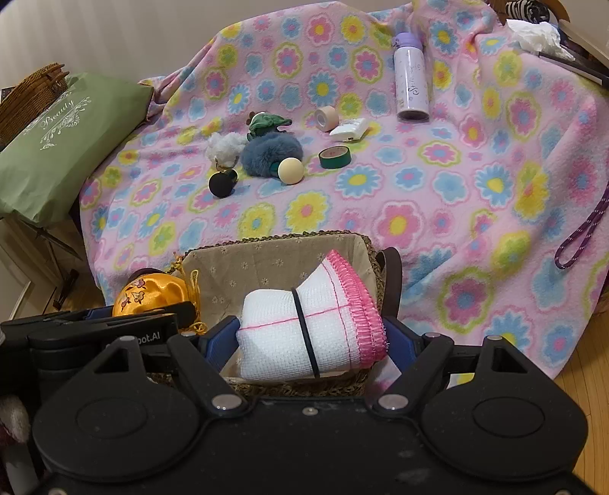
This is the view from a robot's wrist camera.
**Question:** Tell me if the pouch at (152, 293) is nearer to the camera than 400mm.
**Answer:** Yes.

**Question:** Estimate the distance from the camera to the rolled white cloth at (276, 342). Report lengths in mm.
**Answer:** 124

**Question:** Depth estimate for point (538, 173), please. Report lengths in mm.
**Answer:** 202

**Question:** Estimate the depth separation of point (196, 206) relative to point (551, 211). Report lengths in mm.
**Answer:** 213

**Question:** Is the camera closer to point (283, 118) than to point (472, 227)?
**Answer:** No.

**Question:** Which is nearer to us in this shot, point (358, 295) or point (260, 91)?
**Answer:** point (358, 295)

